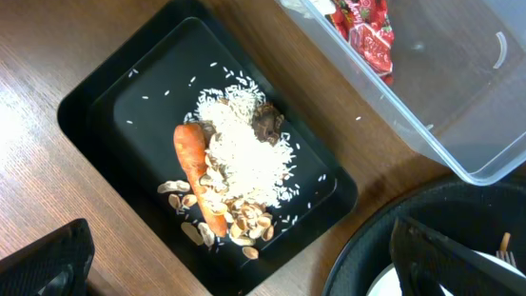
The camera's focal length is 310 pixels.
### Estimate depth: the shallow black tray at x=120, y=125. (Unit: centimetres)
Its depth is about 33.7 centimetres.

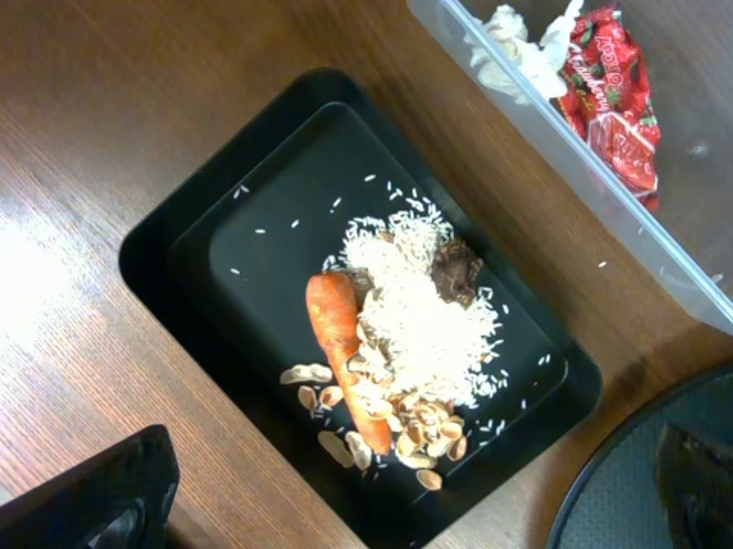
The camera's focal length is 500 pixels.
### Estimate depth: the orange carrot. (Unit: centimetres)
Its depth is about 30.8 centimetres.

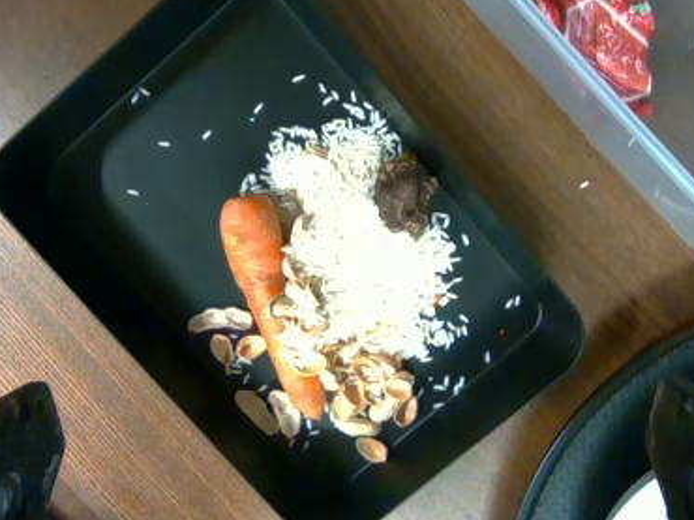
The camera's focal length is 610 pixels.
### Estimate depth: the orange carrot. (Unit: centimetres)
Its depth is about 30.8 centimetres.

